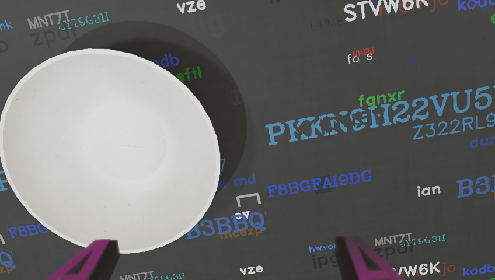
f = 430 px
Operator: What's the straight distance from pixel (209, 25) over to the bowl @ (109, 150)? Measure in centimetres.
Robot: 12.8 centimetres
Operator: Find the depth of the bowl @ (109, 150). Measure in centimetres.
Robot: 34.6 centimetres
Operator: Along the viewing direction, how far away is pixel (76, 46)? Measure in centimetres.
Robot: 32.1 centimetres
Operator: Guess how far pixel (302, 279) is from the lens. Measure in centimetres.
Robot: 39.1 centimetres
Operator: Estimate depth: pixel (104, 92). Measure in centimetres.
Robot: 32.8 centimetres
Operator: Distance of pixel (76, 46) relative to pixel (104, 92)? Measure in centimetres.
Robot: 3.9 centimetres
Operator: Need depth of pixel (83, 26) from the camera. Measure in centimetres.
Robot: 31.6 centimetres
Operator: In this image, is pixel (337, 221) over 15 centimetres away from the camera? (Y/N)
Robot: Y
